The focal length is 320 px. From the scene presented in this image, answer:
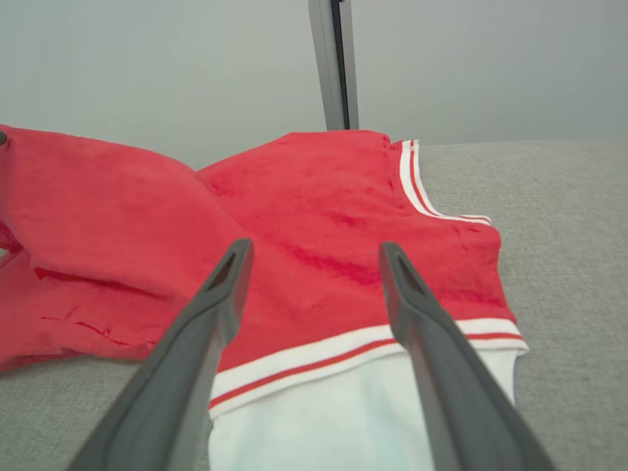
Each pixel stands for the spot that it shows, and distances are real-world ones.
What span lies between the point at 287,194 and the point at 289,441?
0.171 meters

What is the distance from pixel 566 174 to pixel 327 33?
42.6cm

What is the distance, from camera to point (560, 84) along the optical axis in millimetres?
485

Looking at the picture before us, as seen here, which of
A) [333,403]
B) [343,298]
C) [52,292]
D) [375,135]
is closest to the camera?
[333,403]

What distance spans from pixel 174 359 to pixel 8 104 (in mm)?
1022

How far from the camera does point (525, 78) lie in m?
0.492

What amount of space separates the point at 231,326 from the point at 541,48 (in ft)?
1.989

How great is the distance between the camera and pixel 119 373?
0.179 meters

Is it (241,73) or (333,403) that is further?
(241,73)

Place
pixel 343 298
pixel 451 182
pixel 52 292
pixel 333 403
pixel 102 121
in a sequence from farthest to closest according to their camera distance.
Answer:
pixel 102 121 → pixel 451 182 → pixel 52 292 → pixel 343 298 → pixel 333 403

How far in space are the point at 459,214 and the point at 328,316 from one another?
0.431ft

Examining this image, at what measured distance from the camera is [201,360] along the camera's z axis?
0.068m

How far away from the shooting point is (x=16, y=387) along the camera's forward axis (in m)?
0.185

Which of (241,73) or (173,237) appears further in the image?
(241,73)

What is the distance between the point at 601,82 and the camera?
470 millimetres

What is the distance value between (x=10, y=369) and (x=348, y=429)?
207 mm

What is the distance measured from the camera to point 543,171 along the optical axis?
265mm

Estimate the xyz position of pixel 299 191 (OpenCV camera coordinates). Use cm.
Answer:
(-1.1, -3.5, 25.3)

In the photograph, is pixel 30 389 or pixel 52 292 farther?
pixel 52 292

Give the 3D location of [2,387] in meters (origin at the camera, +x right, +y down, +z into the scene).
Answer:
(-0.187, 0.091, 0.186)

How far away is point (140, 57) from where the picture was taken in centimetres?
59.8

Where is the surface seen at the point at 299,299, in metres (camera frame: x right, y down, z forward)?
(-0.008, 0.036, 0.180)

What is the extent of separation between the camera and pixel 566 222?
213 mm
